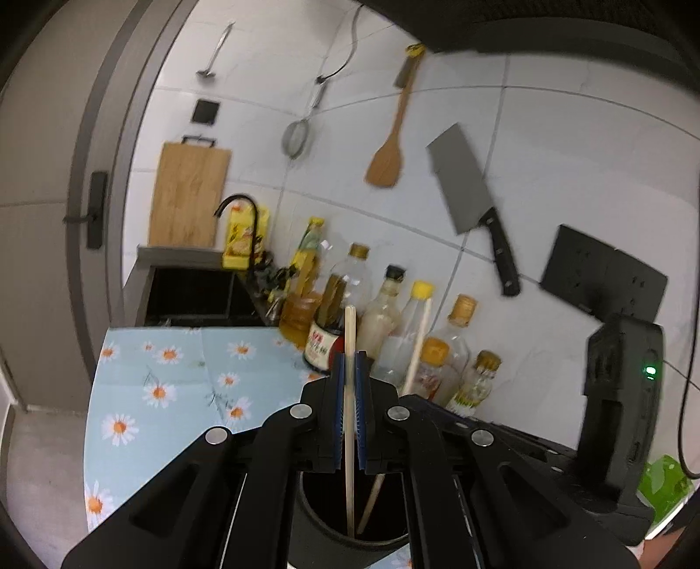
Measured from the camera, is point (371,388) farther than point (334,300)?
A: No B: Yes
A

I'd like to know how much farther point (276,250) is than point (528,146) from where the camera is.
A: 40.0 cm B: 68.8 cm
B

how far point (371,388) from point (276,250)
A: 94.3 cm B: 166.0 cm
A

